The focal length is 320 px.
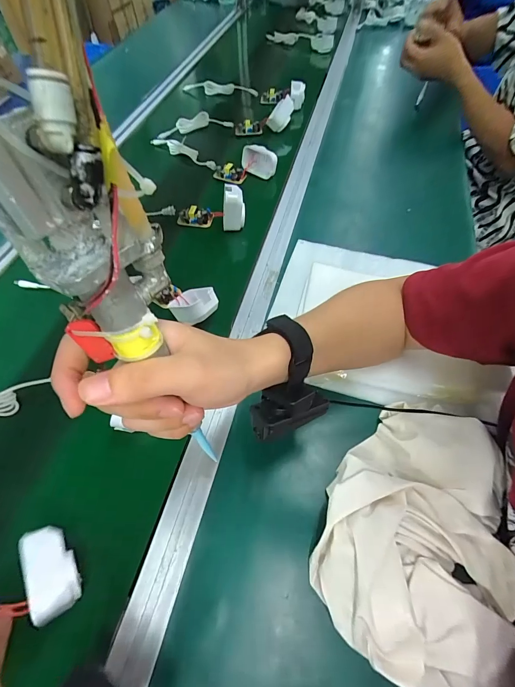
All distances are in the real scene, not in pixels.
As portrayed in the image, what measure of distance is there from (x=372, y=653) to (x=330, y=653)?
41 mm

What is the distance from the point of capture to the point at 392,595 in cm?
25.3

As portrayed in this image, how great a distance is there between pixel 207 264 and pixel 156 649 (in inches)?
23.84

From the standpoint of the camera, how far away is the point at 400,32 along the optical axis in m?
1.178

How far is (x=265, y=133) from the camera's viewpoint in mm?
771

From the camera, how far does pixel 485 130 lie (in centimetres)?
83.7

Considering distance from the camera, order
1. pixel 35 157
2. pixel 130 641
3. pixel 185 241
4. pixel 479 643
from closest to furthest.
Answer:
1. pixel 35 157
2. pixel 479 643
3. pixel 130 641
4. pixel 185 241

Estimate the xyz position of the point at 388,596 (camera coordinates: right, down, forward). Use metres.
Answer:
(0.102, 0.197, 0.253)

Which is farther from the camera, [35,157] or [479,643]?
[479,643]

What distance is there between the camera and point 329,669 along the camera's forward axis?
276 mm

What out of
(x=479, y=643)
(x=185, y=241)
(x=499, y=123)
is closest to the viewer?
(x=479, y=643)

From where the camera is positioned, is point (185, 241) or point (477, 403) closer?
point (477, 403)

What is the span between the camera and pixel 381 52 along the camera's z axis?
1.085 m

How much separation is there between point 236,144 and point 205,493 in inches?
30.01

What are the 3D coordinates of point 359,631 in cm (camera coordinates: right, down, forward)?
(8.2, 23.2, 26.1)

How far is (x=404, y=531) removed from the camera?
275mm

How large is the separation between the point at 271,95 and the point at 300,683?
108.8 centimetres

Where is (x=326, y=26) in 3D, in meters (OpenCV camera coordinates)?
(0.254, -1.174, 1.201)

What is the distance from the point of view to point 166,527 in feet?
1.072

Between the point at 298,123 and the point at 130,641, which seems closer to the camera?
the point at 130,641

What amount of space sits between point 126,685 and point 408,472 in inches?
11.78

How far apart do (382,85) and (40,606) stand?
4.202 ft

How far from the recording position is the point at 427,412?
354mm
